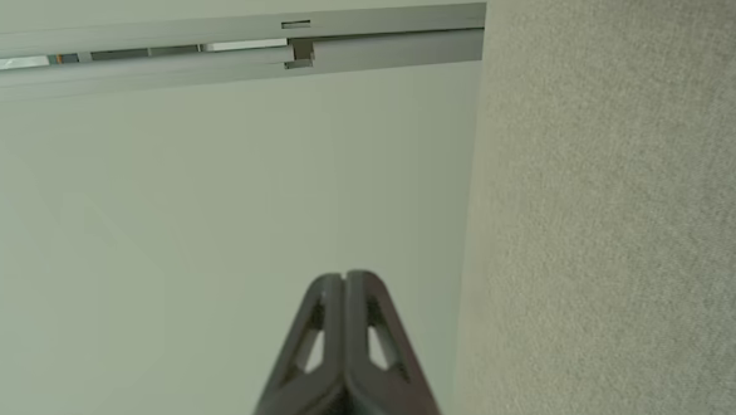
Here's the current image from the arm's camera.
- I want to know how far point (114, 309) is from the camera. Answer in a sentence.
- The camera is separated from point (114, 309) by 92.3 cm.
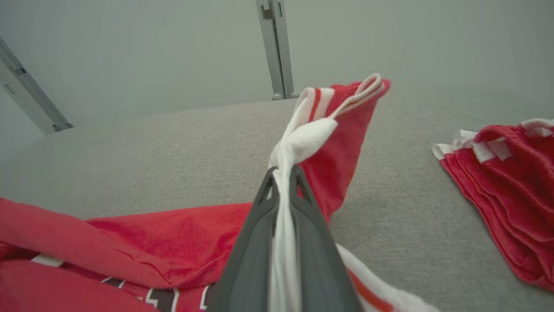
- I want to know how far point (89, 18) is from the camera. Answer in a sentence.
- The camera is separated from point (89, 18) by 65.7 cm.
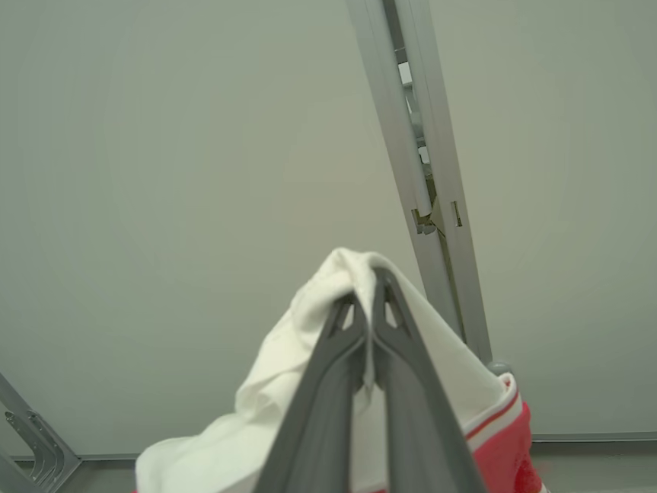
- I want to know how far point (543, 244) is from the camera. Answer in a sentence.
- The camera is separated from point (543, 244) by 45.6 cm.
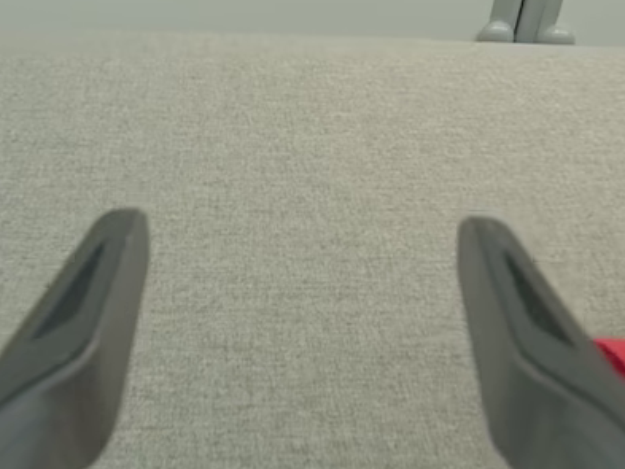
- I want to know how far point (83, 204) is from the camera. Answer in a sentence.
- The camera is separated from point (83, 204) by 29.3 cm.
